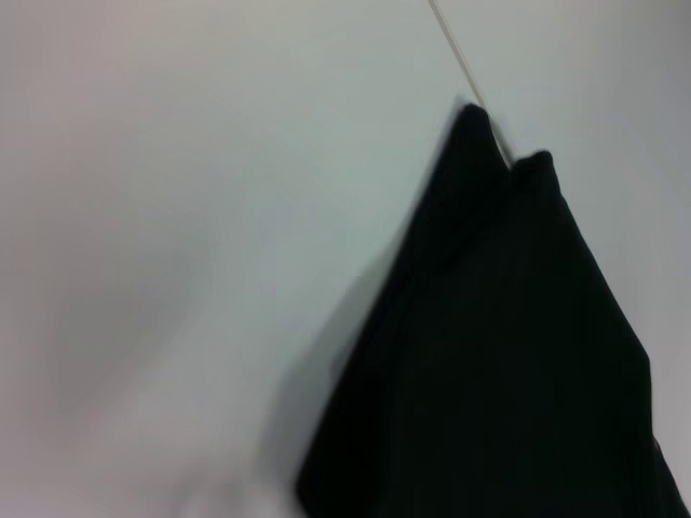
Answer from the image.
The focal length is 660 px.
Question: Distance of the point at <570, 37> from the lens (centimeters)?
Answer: I'd say 43.1 cm.

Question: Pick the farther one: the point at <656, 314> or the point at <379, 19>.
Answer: That's the point at <656, 314>.

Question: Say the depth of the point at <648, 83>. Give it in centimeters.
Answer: Around 56.7 cm.

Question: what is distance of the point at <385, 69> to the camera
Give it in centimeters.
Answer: 26.7 cm or so.

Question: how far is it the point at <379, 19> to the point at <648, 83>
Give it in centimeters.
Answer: Somewhere around 39.3 cm.

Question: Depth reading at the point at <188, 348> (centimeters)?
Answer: Around 18.0 cm.

